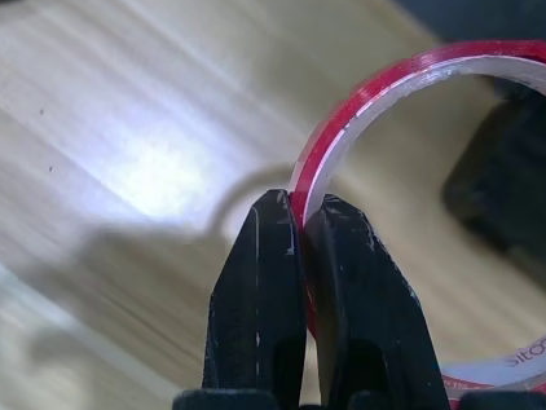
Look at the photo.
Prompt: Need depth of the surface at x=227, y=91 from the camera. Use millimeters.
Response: ~260 millimeters

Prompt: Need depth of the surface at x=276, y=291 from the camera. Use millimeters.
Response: ~89 millimeters

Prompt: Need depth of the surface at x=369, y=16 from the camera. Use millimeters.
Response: ~281 millimeters

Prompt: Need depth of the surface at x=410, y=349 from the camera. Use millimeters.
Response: ~81 millimeters

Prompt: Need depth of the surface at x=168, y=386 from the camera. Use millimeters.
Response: ~244 millimeters

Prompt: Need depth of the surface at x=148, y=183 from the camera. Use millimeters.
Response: ~248 millimeters

